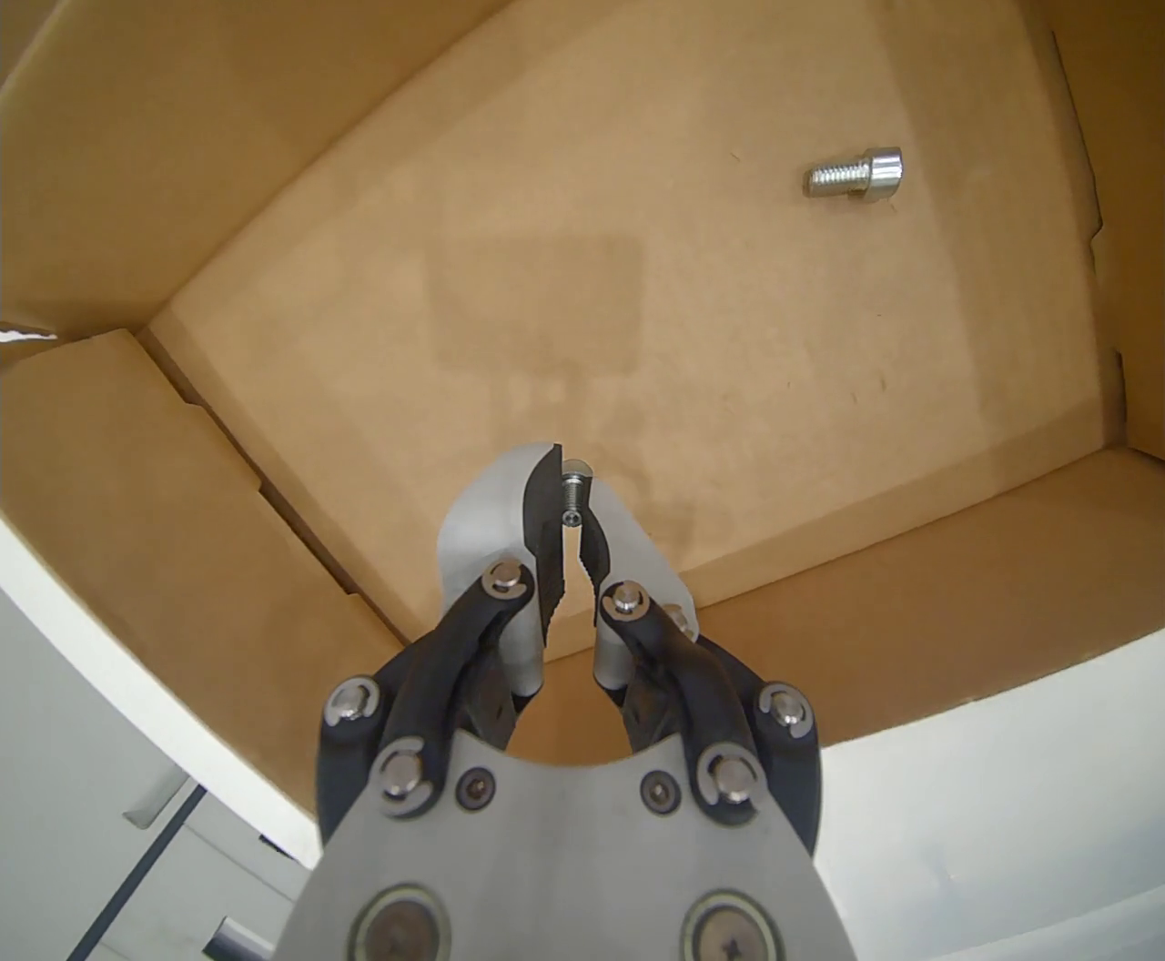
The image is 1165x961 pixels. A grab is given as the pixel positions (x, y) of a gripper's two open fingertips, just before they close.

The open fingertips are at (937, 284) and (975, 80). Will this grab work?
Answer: No

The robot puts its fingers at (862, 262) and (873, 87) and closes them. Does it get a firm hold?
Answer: Yes

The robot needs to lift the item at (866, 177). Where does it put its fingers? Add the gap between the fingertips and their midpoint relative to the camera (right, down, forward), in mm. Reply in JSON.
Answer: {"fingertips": [[840, 241], [861, 106]], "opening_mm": 34, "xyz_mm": [78, -85, 113]}

